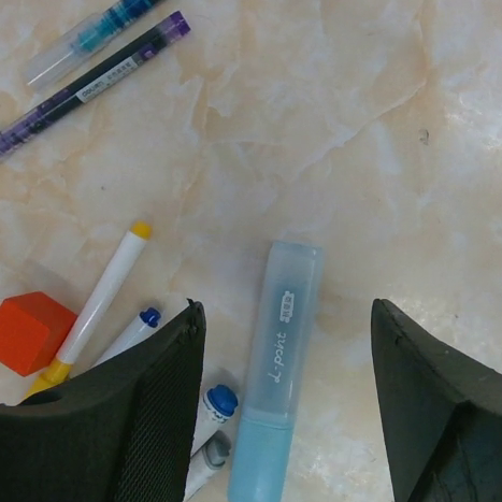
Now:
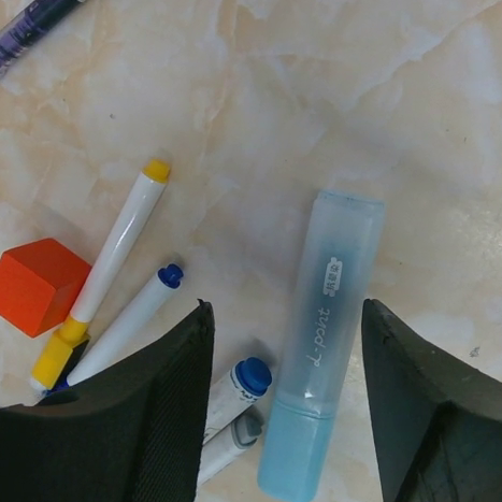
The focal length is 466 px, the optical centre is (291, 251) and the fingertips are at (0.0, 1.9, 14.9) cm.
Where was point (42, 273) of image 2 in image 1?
[38, 316]
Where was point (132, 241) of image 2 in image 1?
[117, 288]
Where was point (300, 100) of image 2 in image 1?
[256, 175]
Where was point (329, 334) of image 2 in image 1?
[286, 354]
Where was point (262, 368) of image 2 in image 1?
[229, 393]
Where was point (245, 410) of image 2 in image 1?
[215, 433]
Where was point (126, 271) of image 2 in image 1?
[110, 316]
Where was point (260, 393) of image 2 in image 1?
[229, 414]
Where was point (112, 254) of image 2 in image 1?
[101, 299]
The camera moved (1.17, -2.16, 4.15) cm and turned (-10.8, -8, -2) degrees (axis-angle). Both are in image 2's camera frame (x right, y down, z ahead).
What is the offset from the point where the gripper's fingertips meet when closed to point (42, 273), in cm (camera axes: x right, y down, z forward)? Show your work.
Match in image 1: (38, 316)
Lens distortion: small
Corrected for the turn = (38, 316) rotated by (10.8, 8, 2) degrees = (118, 219)
Shift in x = 118 − 42 = 76 px
Pixels from centre = 118 − 291 = -173 px
Depth = (focal length × move right − pixels from centre × move ahead) ÷ shift = (466 × 1.17 − (-173) × 4.15) ÷ 76 = (545.22 − (-717.95)) ÷ 76 = 1263.17 ÷ 76 = 16.6 cm
Right of the camera = (x − centre x) × depth ÷ focal length = (42 − 291) × 16.6 ÷ 466 = -8.9 cm
Down from the camera = (y − centre y) × depth ÷ focal length = (273 − 251) × 16.6 ÷ 466 = 0.8 cm
From the fingertips = (right, down, depth) − fingertips = (-8.9, 0.8, 16.6) − (0.0, 1.9, 14.9) = (-8.9, -1.1, 1.7) cm
Between the fingers? no
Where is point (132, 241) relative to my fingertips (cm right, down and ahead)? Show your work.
Match in image 1: (117, 288)
Lens distortion: small
Corrected for the turn = (117, 288) rotated by (10.8, 8, 2) degrees = (188, 195)
Shift in x = 188 − 132 = 56 px
Pixels from centre = 188 − 291 = -103 px
Depth = (focal length × move right − pixels from centre × move ahead) ÷ shift = (466 × 1.17 − (-103) × 4.15) ÷ 56 = (545.22 − (-427.45)) ÷ 56 = 972.67 ÷ 56 = 17.4 cm
Right of the camera = (x − centre x) × depth ÷ focal length = (132 − 291) × 17.4 ÷ 466 = -5.9 cm
Down from the camera = (y − centre y) × depth ÷ focal length = (241 − 251) × 17.4 ÷ 466 = -0.4 cm
From the fingertips = (right, down, depth) − fingertips = (-5.9, -0.4, 17.4) − (0.0, 1.9, 14.9) = (-5.9, -2.3, 2.5) cm
Between the fingers? no
